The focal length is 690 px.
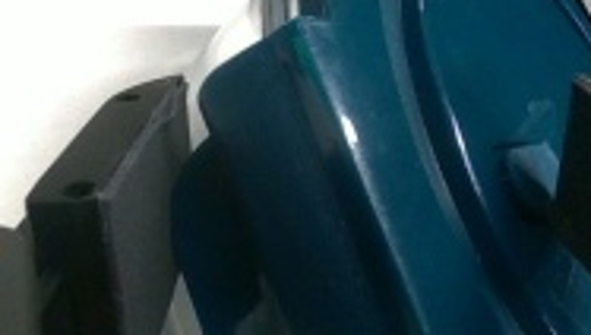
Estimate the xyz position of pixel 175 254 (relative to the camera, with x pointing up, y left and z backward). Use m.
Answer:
(-0.012, 0.017, -0.101)

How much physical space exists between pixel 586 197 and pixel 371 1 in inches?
1.64

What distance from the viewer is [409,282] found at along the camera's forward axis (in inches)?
2.96

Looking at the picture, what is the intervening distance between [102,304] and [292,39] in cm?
3.7

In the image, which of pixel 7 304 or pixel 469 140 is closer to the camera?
pixel 7 304

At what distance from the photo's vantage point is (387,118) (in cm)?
8.5

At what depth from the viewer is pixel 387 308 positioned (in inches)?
2.97

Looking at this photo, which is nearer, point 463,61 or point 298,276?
point 298,276

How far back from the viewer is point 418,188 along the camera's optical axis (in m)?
0.084

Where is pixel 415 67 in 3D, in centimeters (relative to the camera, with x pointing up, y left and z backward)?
(1.4, -1.7, -9.8)

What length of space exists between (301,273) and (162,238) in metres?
0.025

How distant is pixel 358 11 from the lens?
9.1 cm

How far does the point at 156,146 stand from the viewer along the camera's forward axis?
93 mm

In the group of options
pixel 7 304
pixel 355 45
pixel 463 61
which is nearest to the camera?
pixel 7 304

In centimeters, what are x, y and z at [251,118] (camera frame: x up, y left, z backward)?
(0.6, 0.5, -8.2)

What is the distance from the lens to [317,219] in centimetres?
7.9

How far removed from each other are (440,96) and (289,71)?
0.088 ft

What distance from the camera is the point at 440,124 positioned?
9.4cm

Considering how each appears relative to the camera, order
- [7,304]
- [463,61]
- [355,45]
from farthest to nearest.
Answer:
[463,61], [355,45], [7,304]

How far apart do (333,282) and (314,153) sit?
0.015 m

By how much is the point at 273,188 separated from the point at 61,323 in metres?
0.028

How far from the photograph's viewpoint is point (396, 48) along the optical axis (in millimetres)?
97
